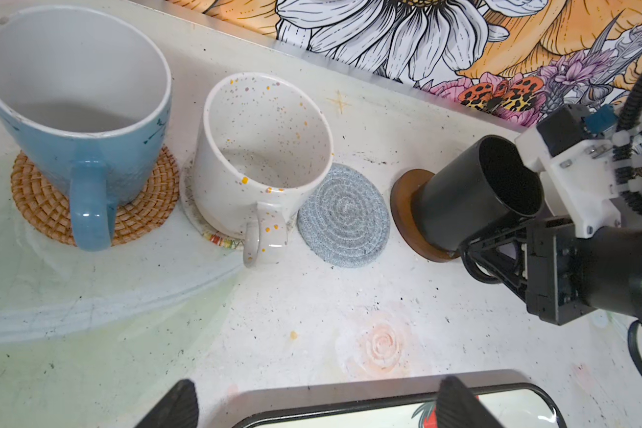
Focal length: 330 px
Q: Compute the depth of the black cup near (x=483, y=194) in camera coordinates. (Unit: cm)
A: 29.4 centimetres
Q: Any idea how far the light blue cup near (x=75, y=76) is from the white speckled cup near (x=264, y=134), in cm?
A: 13.2 centimetres
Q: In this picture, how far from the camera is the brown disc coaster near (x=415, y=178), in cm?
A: 39.9 centimetres
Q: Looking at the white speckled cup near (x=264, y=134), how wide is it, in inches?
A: 2.9 inches
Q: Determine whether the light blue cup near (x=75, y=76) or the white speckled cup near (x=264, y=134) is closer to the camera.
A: The light blue cup
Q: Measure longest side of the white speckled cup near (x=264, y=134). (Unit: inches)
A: 4.5 inches
